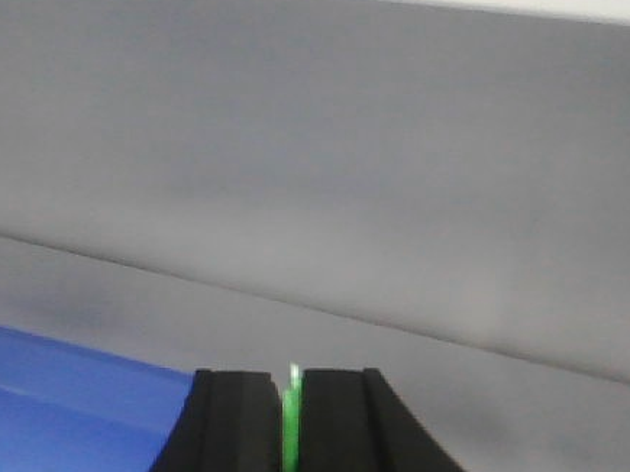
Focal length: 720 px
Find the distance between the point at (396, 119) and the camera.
54.8 cm.
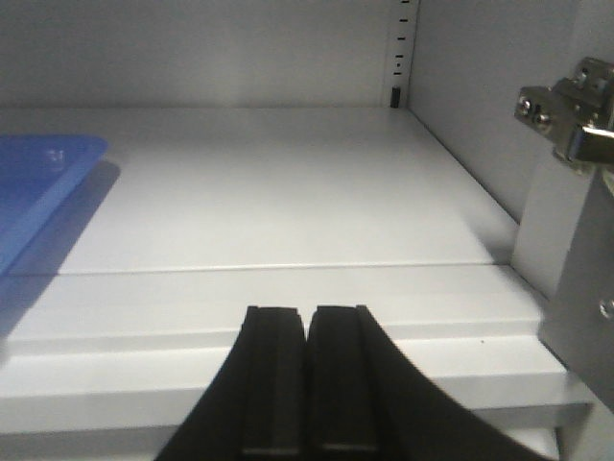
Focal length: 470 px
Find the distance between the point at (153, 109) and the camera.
55.3 cm.
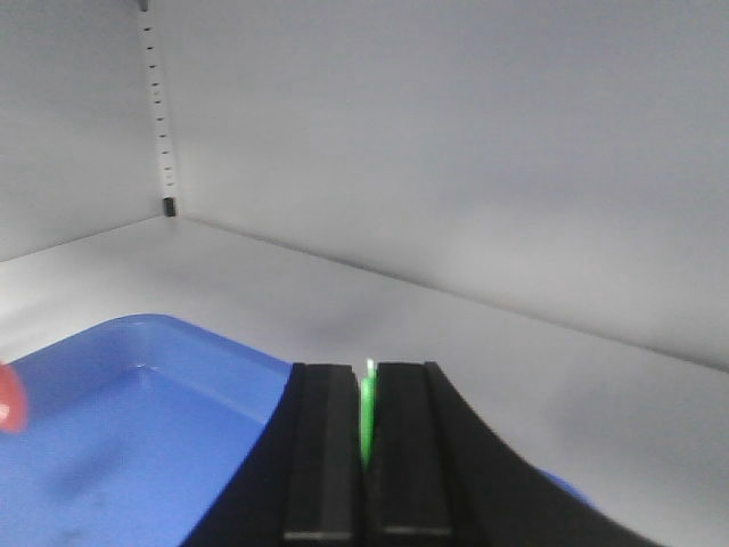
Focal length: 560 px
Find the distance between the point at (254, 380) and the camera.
32.9 cm.
